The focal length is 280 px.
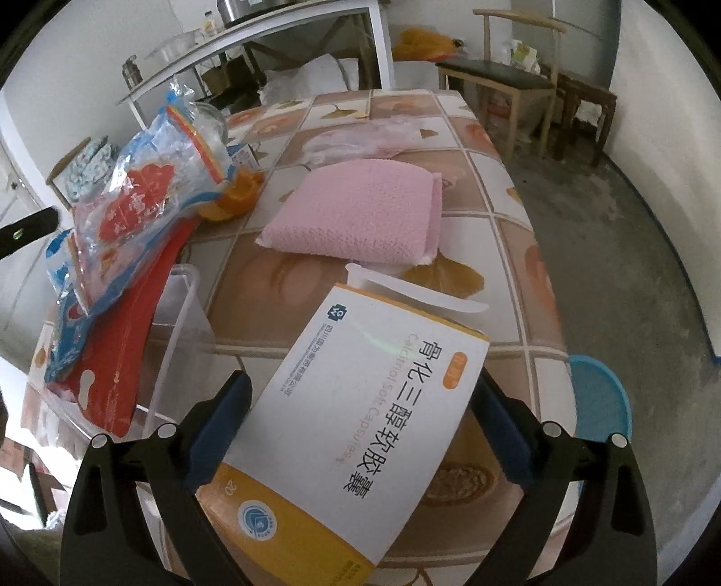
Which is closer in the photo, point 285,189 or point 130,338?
point 130,338

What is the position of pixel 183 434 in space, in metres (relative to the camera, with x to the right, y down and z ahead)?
(-0.051, 0.040, 0.062)

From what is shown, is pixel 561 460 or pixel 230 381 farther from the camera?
pixel 230 381

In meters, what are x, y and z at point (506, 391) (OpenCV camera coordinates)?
(0.070, 0.044, 0.112)

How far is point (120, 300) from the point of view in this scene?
11.2 centimetres

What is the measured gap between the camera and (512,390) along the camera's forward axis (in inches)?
4.38

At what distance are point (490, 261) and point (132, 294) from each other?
0.21 metres

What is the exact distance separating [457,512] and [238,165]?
0.32 m

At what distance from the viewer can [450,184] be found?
0.20 meters

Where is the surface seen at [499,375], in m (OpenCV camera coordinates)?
(0.068, 0.037, 0.116)

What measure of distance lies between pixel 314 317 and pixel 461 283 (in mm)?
85

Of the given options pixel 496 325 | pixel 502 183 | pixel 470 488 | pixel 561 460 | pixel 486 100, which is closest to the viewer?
pixel 561 460

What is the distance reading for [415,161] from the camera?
0.22m

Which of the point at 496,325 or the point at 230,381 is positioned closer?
the point at 230,381

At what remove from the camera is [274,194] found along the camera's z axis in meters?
0.23

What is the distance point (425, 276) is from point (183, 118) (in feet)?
0.73

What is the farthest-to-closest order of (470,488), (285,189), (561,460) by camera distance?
(285,189) > (470,488) > (561,460)

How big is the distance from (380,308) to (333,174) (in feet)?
0.38

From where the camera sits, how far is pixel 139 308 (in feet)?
0.37

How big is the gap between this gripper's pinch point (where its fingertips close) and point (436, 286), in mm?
63

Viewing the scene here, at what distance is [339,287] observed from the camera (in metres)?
0.12

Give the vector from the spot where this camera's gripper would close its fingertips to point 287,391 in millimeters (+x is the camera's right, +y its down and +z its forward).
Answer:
(-27, -2, -34)

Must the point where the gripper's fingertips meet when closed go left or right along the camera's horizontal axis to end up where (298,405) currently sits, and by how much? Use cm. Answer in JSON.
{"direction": "left", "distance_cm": 2.2}

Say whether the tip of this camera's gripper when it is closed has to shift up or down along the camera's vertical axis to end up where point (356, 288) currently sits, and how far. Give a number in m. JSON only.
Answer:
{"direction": "up", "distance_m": 0.040}

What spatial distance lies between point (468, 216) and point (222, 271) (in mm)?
180

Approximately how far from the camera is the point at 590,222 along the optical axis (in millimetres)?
743

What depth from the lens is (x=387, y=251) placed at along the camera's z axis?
14.3cm
